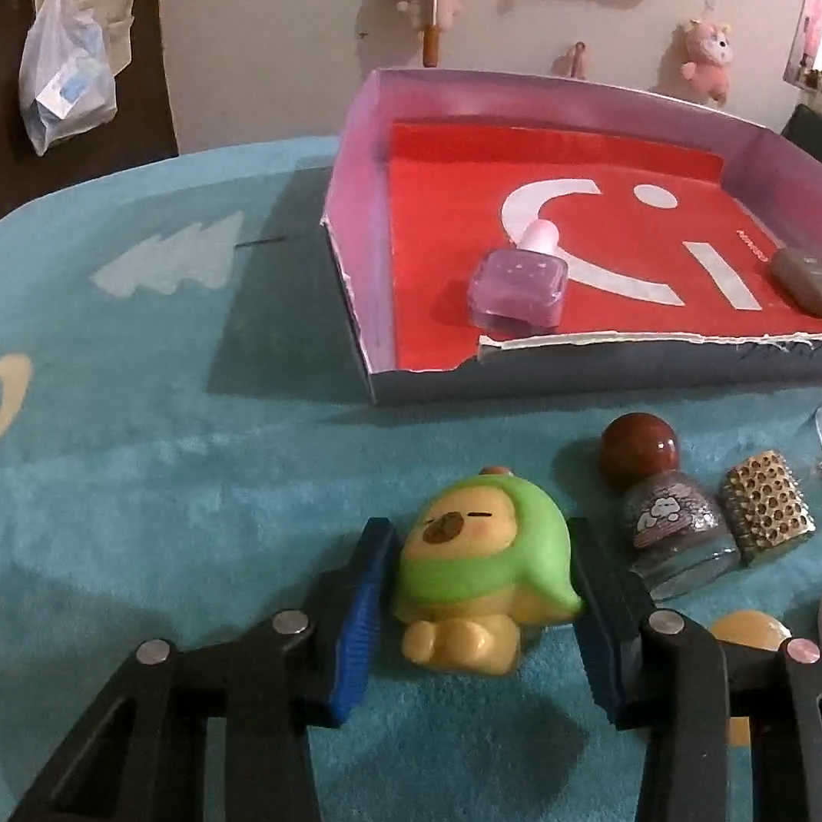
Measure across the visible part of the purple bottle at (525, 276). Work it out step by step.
True size ~ 3.4 cm
Edge pixels: (476, 269), (566, 283)
Size in pixels = sqrt((566 - 476)**2 + (283 - 269)**2) = 91 px
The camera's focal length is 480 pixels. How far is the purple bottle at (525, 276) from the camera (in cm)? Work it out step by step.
Distance from the camera = focal length * true size / size in pixels = 480 * 3.4 / 91 = 17.9 cm
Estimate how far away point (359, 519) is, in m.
0.13
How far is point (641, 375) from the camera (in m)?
0.15
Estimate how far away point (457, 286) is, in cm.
19.7
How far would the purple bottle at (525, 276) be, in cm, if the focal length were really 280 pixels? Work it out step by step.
Distance from the camera = focal length * true size / size in pixels = 280 * 3.4 / 91 = 10.5 cm
